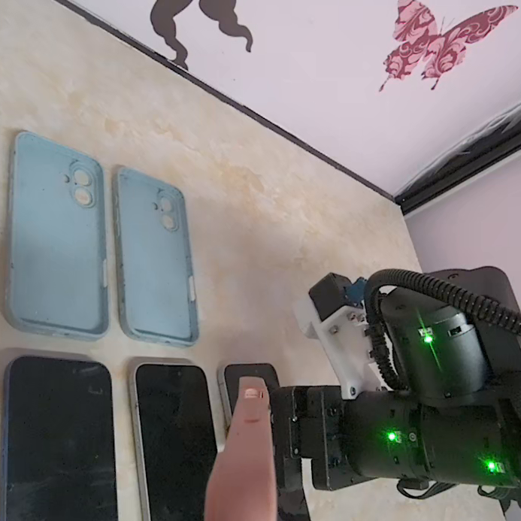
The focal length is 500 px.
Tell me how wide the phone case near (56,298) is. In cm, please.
7.4 cm.

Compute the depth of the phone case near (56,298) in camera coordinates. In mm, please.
354 mm.

